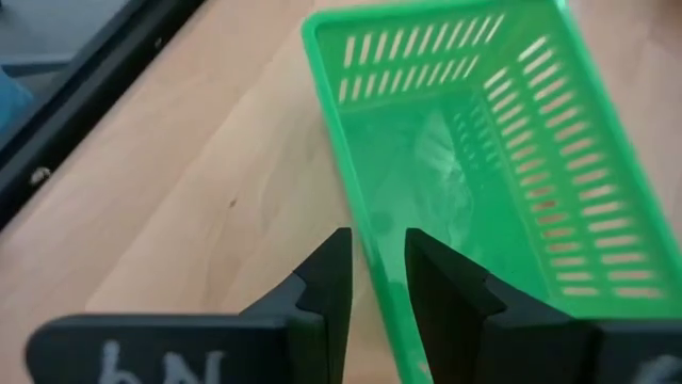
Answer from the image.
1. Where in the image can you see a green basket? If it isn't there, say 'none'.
(480, 160)
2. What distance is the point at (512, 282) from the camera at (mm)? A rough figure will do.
About 170 mm.
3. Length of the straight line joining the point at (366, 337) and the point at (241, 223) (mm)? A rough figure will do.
It's about 75 mm.
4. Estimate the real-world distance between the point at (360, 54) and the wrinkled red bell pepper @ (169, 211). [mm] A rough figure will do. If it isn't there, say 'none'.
none
